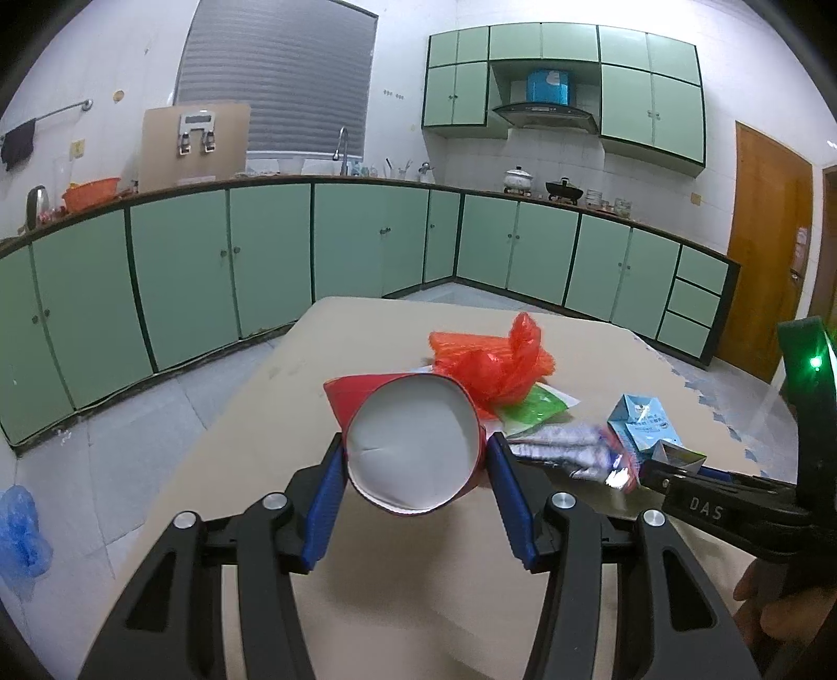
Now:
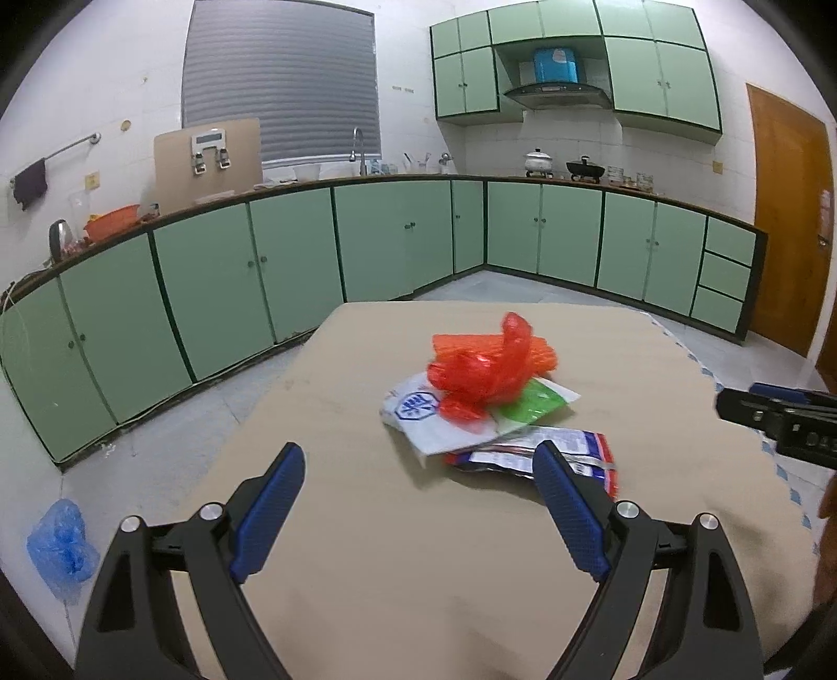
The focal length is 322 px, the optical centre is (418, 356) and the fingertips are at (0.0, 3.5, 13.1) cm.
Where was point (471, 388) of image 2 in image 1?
[481, 386]
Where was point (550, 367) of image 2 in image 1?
[547, 372]
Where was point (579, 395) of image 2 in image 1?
[578, 401]
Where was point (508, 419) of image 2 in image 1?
[514, 420]
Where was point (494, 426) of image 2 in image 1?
[501, 426]
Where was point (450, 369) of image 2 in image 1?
[458, 366]
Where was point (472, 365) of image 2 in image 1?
[484, 364]
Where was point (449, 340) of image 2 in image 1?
[449, 338]
